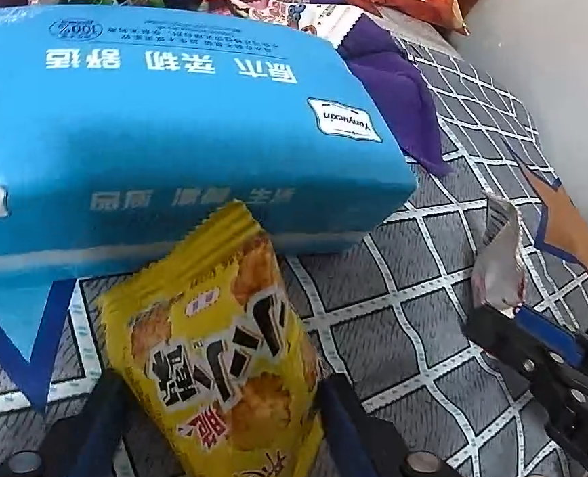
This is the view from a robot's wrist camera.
1. Let me know whether the spot at (209, 119) is farther from the camera than 14 cm.
A) Yes
B) No
B
2. Say which is nearer to the lens: the spot at (186, 170) or the spot at (511, 166).
A) the spot at (511, 166)
B) the spot at (186, 170)
B
3. What is the depth value of the spot at (512, 412)?
A) 25 cm
B) 17 cm
B
4. Find the distance between the spot at (40, 158) and the camera.
A) 8 cm
B) 4 cm
C) 1 cm
D) 2 cm
A
5. Estimate depth: the spot at (300, 229).
A) 39 cm
B) 14 cm
C) 24 cm
B
6. The spot at (511, 166) to the spot at (186, 170), how far?
A) 32 cm
B) 50 cm
A
7. From where this photo was taken, how far away is the spot at (568, 150)?
A) 48 cm
B) 97 cm
A
8. How far is the spot at (512, 412) located from the spot at (209, 119)?
A) 65 cm
B) 35 cm
C) 121 cm
D) 18 cm
D
